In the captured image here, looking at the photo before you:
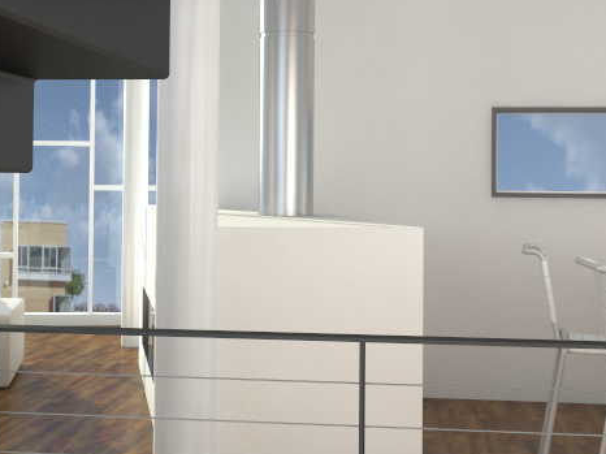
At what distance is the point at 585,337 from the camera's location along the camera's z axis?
4.07 m

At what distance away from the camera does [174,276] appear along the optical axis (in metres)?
2.70

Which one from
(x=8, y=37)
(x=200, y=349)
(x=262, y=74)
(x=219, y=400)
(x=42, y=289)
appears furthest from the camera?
(x=42, y=289)

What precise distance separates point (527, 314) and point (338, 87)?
1.33 metres

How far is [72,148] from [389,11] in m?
3.14

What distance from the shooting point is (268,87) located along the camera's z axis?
4496mm

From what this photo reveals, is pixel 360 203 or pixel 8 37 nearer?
pixel 8 37

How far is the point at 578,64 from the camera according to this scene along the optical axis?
520 centimetres

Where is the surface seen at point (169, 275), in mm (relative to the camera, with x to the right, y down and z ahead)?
(-313, 112, 2703)

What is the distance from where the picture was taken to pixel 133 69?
183cm

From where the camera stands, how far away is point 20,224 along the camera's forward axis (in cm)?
765

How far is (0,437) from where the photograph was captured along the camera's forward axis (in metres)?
4.38

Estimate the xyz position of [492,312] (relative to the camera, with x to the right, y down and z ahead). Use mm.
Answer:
(853, 384, 5281)

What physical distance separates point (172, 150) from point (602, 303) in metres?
1.43

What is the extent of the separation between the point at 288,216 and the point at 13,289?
147 inches

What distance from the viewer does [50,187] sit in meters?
7.67

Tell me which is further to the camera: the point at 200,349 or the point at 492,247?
the point at 492,247

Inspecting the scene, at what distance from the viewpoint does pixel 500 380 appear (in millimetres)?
5289

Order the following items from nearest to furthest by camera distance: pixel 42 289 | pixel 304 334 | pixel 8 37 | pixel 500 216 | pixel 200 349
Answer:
pixel 8 37 → pixel 304 334 → pixel 200 349 → pixel 500 216 → pixel 42 289

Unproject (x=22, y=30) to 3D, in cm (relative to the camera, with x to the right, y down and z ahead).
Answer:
(-33, -23, 134)

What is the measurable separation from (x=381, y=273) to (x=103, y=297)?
14.9 feet

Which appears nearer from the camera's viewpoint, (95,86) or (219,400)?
(219,400)

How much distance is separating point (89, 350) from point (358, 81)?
2.40m
